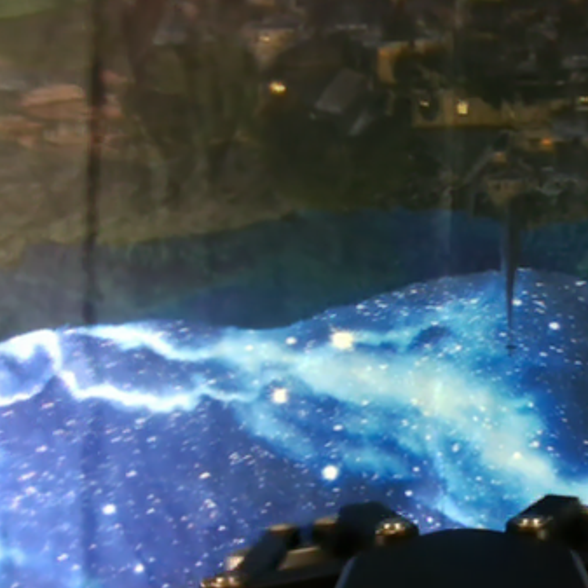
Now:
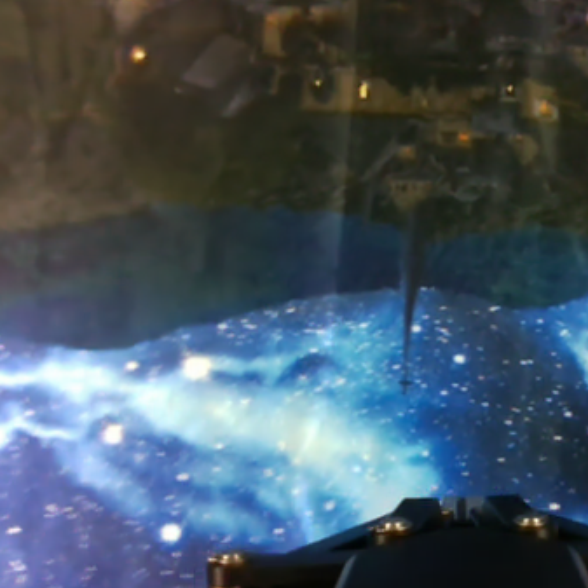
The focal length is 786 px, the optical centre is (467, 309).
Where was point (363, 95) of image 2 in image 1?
[463, 111]
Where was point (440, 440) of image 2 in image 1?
[542, 393]
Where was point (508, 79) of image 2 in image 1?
[582, 91]
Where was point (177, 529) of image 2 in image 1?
[335, 469]
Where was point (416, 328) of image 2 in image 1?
[517, 302]
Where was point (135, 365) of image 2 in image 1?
[293, 340]
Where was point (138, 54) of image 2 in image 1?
[279, 88]
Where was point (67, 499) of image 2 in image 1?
[246, 449]
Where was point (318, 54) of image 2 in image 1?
[423, 80]
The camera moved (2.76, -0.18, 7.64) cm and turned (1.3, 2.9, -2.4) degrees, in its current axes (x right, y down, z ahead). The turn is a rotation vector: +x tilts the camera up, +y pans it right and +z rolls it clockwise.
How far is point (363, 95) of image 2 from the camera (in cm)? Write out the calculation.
Same point in image 1: (463, 111)
Lens distortion: small
Without the rotation = (463, 111) rotated by (-1.3, -2.9, 2.4) degrees = (431, 129)
Parallax in x = 431 − 363 = 68 px
Pixels from centre = 431 − 467 = -36 px
Depth = (focal length × move right − pixels from centre × move ahead) / parallax = (786 × 2.76 − (-36) × 7.64) / 68 = (2169.36 − (-275.04)) / 68 = 2444.4 / 68 = 35.9 cm
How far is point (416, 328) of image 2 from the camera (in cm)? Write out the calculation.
Same point in image 1: (517, 302)
Lens distortion: small
Without the rotation = (517, 302) rotated by (-1.3, -2.9, 2.4) degrees = (477, 321)
Parallax in x = 477 − 416 = 61 px
Pixels from centre = 477 − 467 = 10 px
Depth = (focal length × move right − pixels from centre × move ahead) / parallax = (786 × 2.76 − 10 × 7.64) / 61 = (2169.36 − 76.4) / 61 = 2092.96 / 61 = 34.3 cm
